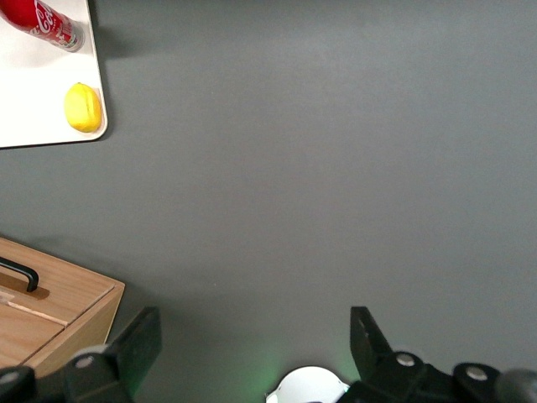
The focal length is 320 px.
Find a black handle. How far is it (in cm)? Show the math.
Location: (22, 269)
Edge pixels: (8, 259), (37, 286)
Apparent size = sqrt((37 - 8)^2 + (286 - 259)^2) = 40 px
Actual size: about 6.5 cm
Depth = focal length * actual size / apparent size = 320 * 6.5 / 40 = 52.0 cm
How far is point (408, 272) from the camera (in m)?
0.65
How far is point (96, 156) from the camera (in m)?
0.60
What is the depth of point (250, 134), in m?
0.60
